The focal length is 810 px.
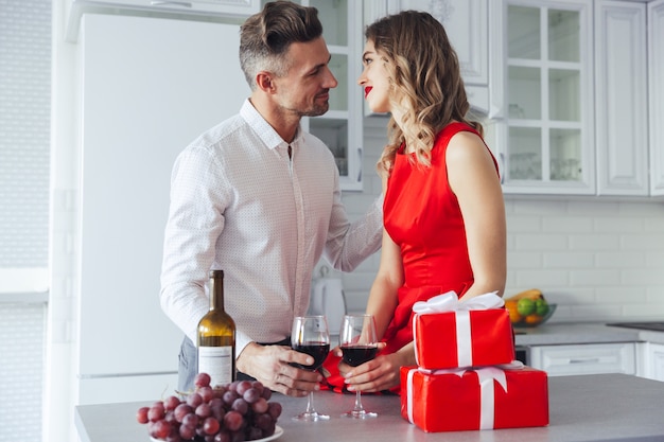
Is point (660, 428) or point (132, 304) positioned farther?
point (132, 304)

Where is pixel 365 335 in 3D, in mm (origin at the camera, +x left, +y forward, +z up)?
(-64, 1551, -220)

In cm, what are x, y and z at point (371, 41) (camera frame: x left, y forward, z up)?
(-11, 213, 47)

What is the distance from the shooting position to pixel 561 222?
423cm

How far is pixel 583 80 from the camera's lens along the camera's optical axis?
12.8 feet

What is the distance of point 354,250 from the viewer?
248 centimetres

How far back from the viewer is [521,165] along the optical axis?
381cm

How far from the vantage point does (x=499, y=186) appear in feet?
6.14

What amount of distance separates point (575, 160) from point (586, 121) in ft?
0.65

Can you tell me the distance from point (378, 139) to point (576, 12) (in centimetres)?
115

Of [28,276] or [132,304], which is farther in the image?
[28,276]

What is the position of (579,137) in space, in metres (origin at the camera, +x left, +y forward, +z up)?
(-1.20, 3.91, 0.41)

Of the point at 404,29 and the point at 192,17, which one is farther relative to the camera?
the point at 192,17

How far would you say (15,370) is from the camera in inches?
144

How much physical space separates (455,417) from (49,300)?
242 centimetres

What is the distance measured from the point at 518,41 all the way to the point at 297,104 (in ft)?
6.16

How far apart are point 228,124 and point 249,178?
0.18 meters

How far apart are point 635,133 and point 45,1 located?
9.44ft

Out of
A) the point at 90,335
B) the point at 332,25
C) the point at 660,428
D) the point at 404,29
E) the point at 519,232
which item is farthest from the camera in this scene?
the point at 519,232

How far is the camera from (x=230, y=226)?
2203 mm

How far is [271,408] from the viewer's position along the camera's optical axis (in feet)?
4.32

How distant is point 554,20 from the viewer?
390 centimetres

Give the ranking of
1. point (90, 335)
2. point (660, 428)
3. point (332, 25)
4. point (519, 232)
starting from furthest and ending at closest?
point (519, 232) → point (332, 25) → point (90, 335) → point (660, 428)
